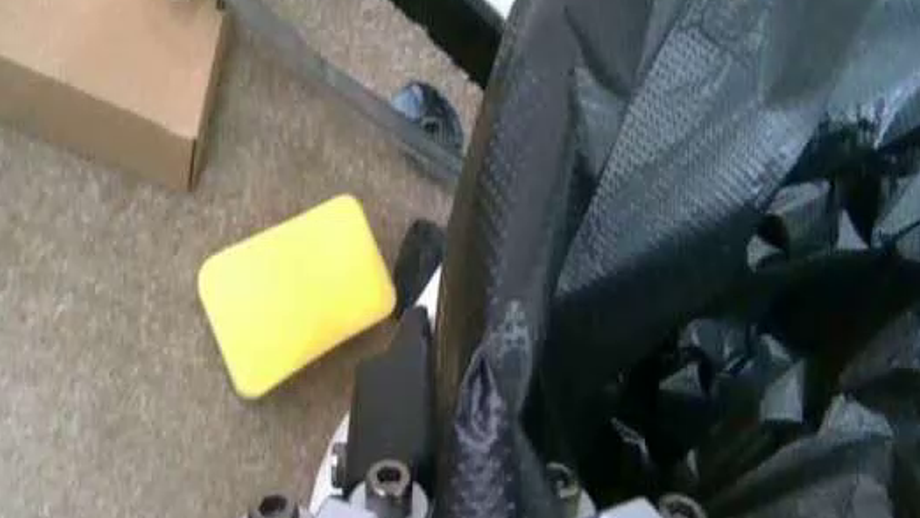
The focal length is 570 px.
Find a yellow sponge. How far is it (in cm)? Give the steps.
Pixel: (295, 293)
Endpoints: (213, 336), (381, 257)
Apparent span = √((381 - 213)² + (336 - 257)²) = 186 px
Actual span ≈ 11.5 cm
Distance from the camera = focal length · actual span / apparent span = 570 · 11.5 / 186 = 35.2 cm
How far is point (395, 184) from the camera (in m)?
0.421
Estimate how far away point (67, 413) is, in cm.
30.9
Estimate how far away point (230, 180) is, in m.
0.370
